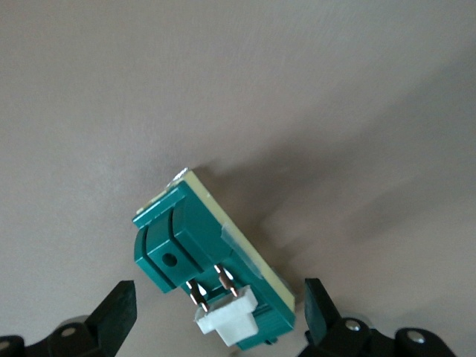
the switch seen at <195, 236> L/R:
left
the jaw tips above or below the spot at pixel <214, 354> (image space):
above
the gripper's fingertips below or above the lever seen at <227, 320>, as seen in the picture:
above
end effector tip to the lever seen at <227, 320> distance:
0.02 meters
